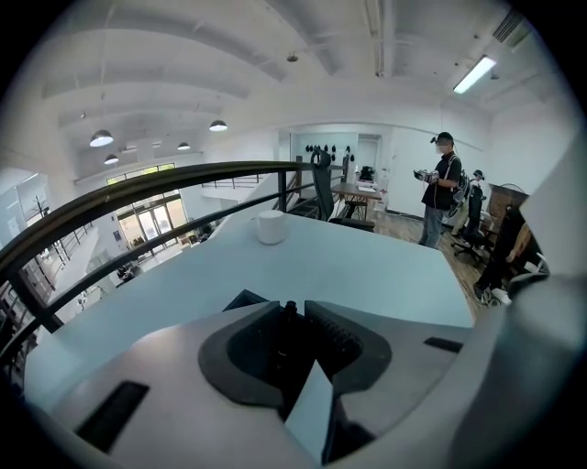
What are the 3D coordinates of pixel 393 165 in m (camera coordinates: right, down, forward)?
(2.886, -1.974, 3.203)

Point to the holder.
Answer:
[245,299]

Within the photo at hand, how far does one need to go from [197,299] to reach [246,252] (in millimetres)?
195

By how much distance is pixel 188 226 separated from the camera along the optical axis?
514 millimetres

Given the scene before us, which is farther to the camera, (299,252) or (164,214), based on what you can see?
(164,214)

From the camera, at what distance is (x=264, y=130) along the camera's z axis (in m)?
4.014

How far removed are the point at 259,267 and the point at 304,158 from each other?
6199 mm

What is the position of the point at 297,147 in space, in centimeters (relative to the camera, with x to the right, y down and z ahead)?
(20.9, -374.9, 536.5)

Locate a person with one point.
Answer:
(440,188)

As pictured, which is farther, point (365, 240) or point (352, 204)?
point (352, 204)

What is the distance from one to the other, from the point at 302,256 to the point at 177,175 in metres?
0.535

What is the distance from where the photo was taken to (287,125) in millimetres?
3650

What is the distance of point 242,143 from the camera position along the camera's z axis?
4.577m

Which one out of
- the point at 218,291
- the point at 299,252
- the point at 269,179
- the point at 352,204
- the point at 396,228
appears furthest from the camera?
the point at 269,179

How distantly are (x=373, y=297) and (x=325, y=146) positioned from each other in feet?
19.809

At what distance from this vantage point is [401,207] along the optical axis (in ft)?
10.373

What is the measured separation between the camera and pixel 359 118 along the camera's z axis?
2.752 m

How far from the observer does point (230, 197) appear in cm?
594.9

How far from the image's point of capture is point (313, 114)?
3206 mm

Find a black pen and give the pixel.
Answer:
(289, 316)
